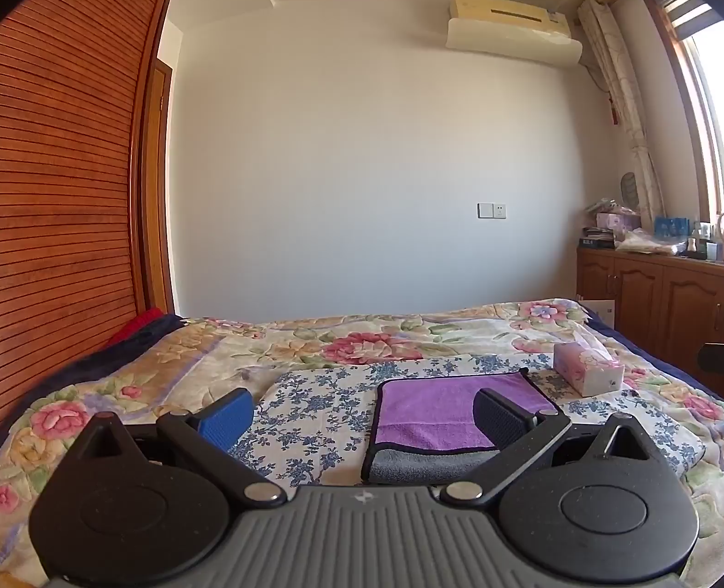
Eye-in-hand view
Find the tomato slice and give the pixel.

not in this picture

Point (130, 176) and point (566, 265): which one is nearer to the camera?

point (130, 176)

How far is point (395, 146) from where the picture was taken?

174.5 centimetres

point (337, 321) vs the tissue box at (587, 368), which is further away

point (337, 321)

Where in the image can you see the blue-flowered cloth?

(317, 407)

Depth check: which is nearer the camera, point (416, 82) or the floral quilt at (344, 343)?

the floral quilt at (344, 343)

